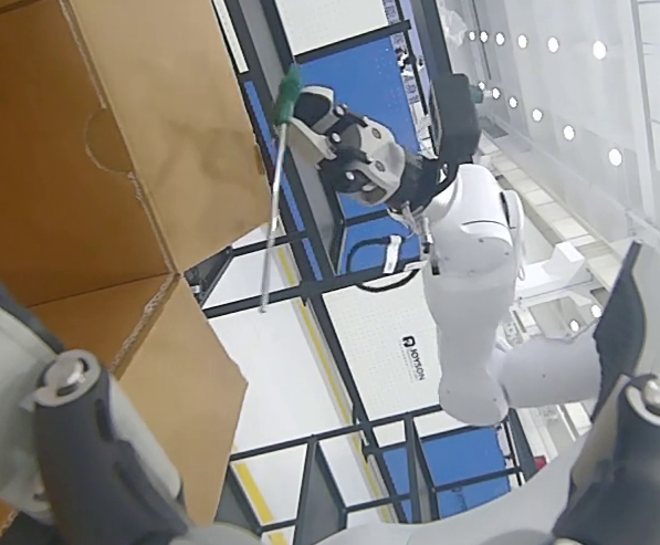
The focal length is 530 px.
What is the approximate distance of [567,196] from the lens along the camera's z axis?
651.7cm

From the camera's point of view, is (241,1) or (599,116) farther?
(599,116)

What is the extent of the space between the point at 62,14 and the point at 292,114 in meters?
0.178

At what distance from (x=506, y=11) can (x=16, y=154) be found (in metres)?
7.190

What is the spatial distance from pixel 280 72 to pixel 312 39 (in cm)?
196.1

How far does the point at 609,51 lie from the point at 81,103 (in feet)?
20.836

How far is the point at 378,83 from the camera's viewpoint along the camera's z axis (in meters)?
2.961

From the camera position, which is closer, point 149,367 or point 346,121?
point 149,367

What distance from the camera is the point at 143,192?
412 millimetres

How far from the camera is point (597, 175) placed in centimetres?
618.4

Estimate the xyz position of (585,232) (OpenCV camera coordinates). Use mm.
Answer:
(3139, -477, 6260)

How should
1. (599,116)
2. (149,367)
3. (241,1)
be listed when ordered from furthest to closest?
1. (599,116)
2. (241,1)
3. (149,367)

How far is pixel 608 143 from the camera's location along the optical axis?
227.57 inches

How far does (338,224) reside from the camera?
53.74 inches

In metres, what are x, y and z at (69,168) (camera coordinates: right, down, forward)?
(-0.197, -0.078, 0.406)

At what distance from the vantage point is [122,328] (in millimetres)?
371

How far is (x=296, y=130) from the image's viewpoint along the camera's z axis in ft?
1.405

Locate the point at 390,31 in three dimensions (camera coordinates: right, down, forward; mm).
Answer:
(332, -1329, 2807)

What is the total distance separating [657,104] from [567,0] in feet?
5.479

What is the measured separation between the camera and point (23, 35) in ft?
1.203

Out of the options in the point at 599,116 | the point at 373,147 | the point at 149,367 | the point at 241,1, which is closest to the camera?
the point at 149,367

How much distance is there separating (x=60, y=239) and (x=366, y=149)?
259 mm

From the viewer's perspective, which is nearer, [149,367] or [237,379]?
[149,367]
